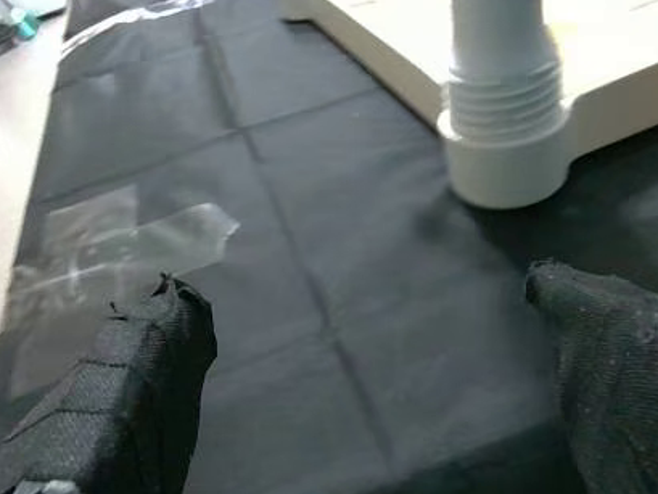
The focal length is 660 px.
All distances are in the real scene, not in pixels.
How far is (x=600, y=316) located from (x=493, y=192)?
217 mm

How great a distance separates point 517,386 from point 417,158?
6.43 inches

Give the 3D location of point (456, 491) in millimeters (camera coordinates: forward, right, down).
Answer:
(210, 41, 78)

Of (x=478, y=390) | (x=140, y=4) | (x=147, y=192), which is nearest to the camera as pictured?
(x=478, y=390)

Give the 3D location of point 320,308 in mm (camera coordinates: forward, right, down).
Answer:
(280, -3, 26)

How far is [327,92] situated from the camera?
1.464 ft

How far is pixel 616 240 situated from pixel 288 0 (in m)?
0.39

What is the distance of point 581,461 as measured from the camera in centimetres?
9.1

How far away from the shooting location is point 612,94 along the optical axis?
0.976 ft

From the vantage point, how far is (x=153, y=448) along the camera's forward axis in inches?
3.00

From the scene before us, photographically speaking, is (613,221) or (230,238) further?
(230,238)

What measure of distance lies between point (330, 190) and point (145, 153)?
15.3cm

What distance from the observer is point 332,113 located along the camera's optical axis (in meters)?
0.42

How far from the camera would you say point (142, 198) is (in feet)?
1.28

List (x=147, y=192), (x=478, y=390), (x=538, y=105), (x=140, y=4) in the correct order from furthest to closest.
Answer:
(x=140, y=4)
(x=147, y=192)
(x=538, y=105)
(x=478, y=390)

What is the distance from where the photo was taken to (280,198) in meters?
0.36

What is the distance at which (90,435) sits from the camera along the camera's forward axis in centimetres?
6.6

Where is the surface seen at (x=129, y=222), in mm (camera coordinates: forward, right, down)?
(372, -112, -13)

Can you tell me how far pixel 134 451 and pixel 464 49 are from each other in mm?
236

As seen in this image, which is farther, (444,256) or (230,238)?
(230,238)

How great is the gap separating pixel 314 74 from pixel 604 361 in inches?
16.39

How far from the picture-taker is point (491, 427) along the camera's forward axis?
21.6 cm

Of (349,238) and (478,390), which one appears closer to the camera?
(478,390)
